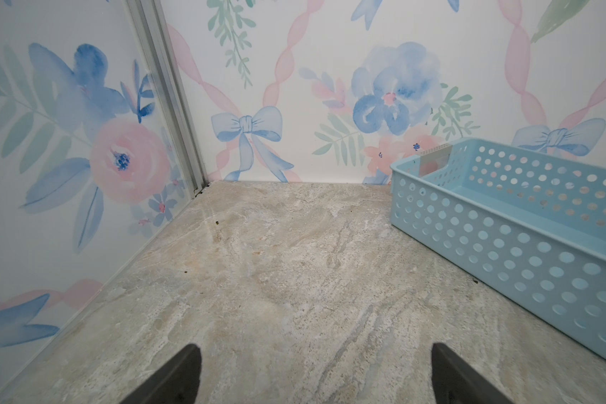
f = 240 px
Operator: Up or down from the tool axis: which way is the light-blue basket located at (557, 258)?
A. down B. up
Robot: A.
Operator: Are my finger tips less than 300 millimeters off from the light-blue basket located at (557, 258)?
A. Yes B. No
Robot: A.
